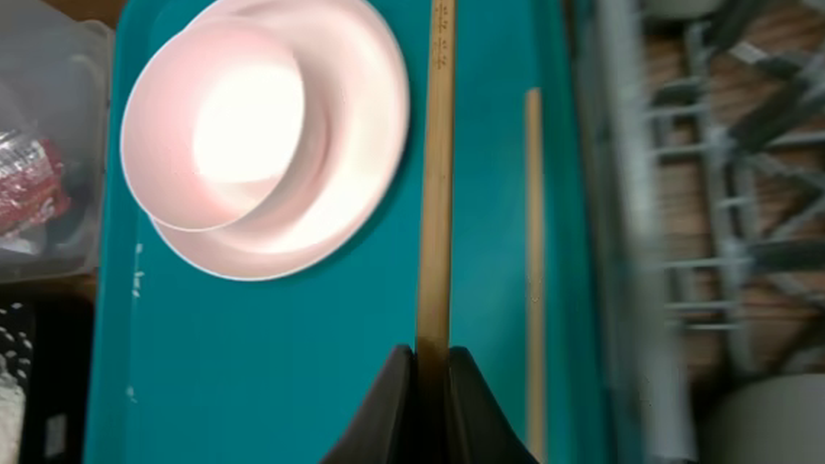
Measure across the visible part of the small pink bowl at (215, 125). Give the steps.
True size ≈ 11.6 cm
Opposite edges: (123, 172), (303, 81)
Apparent size = √((303 − 123)² + (172 − 81)²) = 202 px
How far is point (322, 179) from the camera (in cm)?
27.9
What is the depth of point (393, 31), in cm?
29.0
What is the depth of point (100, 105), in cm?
33.6
